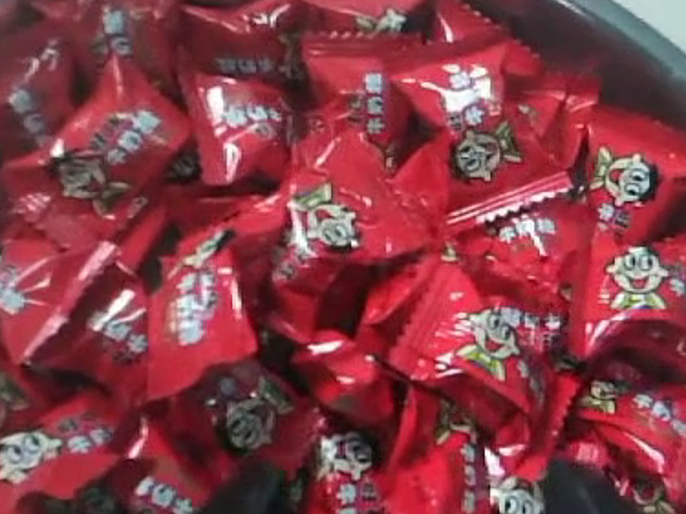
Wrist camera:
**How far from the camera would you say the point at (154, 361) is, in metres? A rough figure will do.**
0.17 m.

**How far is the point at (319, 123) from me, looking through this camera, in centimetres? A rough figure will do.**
22 cm.

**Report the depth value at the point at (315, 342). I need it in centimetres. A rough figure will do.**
19 cm.

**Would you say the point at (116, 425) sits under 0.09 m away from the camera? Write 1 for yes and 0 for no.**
0

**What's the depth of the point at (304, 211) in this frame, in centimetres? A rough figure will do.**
19 cm.

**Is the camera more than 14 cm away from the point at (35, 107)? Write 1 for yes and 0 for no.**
1

